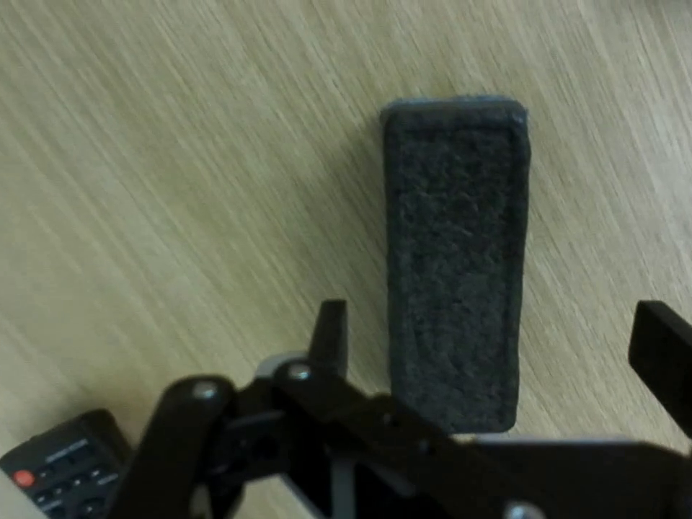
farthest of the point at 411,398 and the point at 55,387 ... The point at 55,387.
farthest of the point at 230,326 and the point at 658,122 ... The point at 230,326.
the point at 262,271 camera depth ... 22.6 centimetres.
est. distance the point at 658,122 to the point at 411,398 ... 13.8 centimetres.
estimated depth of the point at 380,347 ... 23.3 centimetres.
